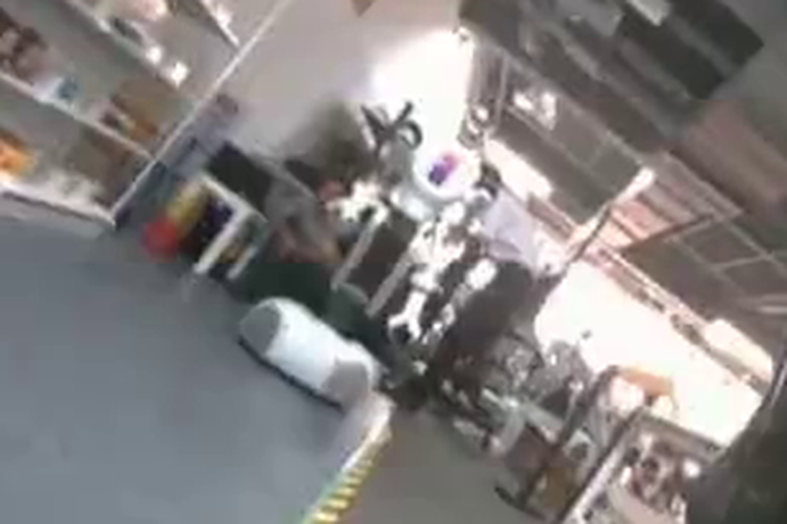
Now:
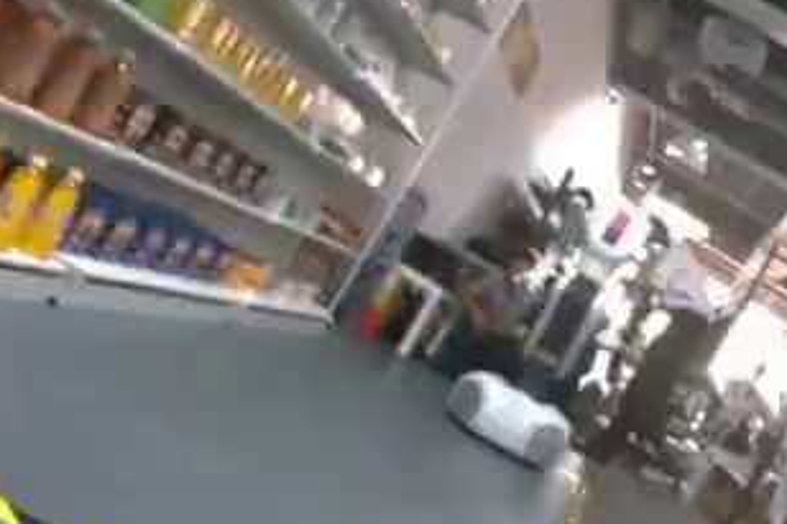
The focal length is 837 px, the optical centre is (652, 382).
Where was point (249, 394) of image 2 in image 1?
out of view
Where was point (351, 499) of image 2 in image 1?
[102, 415]
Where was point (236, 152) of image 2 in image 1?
out of view
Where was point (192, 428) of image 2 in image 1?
out of view
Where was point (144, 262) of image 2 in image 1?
out of view
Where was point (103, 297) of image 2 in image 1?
out of view
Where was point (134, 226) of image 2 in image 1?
out of view
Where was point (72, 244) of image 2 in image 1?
out of view
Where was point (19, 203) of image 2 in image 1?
out of view
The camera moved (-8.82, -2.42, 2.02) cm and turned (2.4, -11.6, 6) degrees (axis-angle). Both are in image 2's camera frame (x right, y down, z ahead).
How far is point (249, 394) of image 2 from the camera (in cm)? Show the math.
Same point in image 1: out of view, so can't triangulate
Depth ≈ 259.4 cm
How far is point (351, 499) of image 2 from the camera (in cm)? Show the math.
Same point in image 1: (102, 415)
Lens distortion: too large to triangulate
Depth ≈ 217.3 cm
